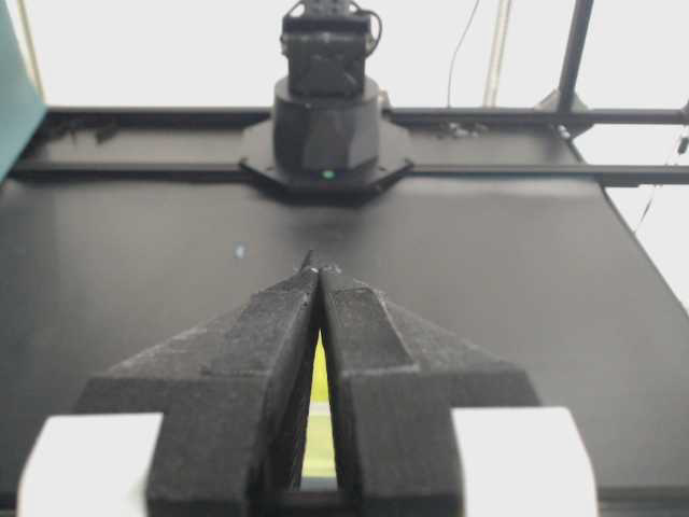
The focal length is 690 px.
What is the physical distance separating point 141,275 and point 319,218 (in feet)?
0.648

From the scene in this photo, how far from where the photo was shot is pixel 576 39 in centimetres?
89.2

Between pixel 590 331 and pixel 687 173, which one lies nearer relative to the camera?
pixel 590 331

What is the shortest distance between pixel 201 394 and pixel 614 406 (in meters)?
0.489

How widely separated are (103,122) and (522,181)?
1.806 feet

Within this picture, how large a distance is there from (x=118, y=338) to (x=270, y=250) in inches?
6.97

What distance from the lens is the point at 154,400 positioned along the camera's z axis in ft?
0.251

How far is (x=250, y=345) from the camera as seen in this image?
96 millimetres

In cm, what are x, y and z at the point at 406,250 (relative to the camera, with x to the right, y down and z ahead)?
(7.3, -0.4, 67.6)

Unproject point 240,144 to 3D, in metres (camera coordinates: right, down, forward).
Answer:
(-0.117, -0.139, 0.872)

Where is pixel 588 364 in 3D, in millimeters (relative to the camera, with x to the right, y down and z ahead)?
(203, 87, 541)

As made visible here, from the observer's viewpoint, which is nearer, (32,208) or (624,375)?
(624,375)

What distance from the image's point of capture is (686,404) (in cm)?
50.6

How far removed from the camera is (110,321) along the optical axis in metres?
0.576

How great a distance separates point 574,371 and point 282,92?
40.5 centimetres

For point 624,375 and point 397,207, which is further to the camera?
point 397,207

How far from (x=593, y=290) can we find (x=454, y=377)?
23.27 inches

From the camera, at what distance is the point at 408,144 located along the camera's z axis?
830 mm

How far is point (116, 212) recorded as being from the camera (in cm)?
73.5

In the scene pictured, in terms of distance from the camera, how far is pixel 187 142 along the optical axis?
2.877ft

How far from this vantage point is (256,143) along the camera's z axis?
82.2 cm
